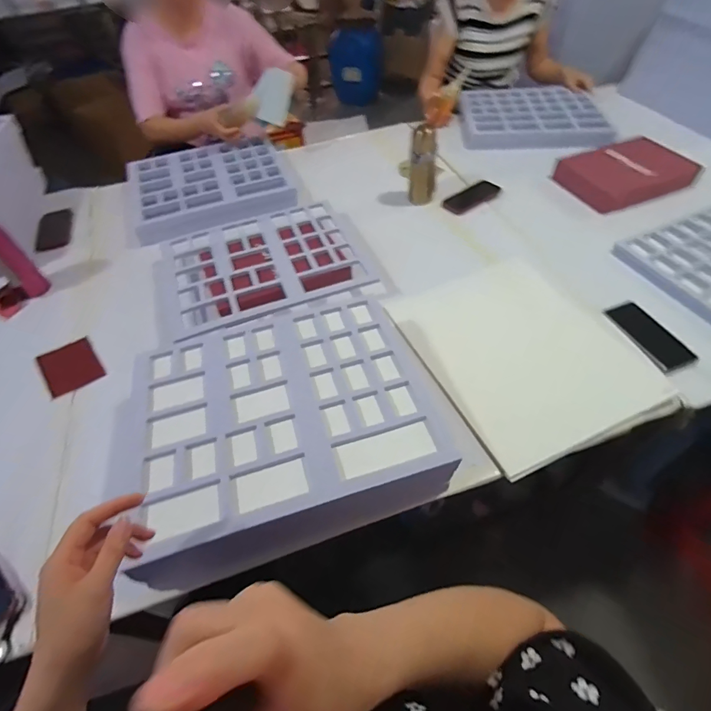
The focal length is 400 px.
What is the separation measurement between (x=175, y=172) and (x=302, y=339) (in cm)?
84.6

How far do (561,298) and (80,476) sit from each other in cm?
97.3

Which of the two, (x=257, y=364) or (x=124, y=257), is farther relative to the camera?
(x=124, y=257)

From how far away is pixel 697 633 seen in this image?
111.2cm

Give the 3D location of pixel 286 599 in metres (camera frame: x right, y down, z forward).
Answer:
(-0.038, 0.133, 0.217)

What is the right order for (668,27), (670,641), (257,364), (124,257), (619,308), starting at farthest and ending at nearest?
1. (668,27)
2. (670,641)
3. (124,257)
4. (619,308)
5. (257,364)

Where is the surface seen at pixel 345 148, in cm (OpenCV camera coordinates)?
(-3.4, -67.2, 129.0)

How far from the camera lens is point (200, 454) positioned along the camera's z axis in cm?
54.6

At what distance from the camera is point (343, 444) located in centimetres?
54.3

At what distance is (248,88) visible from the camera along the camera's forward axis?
56.10 inches

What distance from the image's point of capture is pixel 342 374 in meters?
0.621

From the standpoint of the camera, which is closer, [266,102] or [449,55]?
[266,102]

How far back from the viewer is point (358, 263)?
0.884 meters

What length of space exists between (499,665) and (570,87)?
5.977 ft

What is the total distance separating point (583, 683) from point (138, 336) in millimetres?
885

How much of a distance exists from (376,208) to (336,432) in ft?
2.470

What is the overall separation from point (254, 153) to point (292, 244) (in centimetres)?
51.6

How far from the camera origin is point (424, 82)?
61.28 inches

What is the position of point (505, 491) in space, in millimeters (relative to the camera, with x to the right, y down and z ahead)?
(465, 423, 1229)

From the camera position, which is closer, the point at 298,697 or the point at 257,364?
the point at 298,697

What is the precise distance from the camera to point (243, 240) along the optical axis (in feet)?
3.155

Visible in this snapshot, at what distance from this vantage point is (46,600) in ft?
1.045

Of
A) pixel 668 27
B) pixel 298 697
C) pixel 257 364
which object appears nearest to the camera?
pixel 298 697
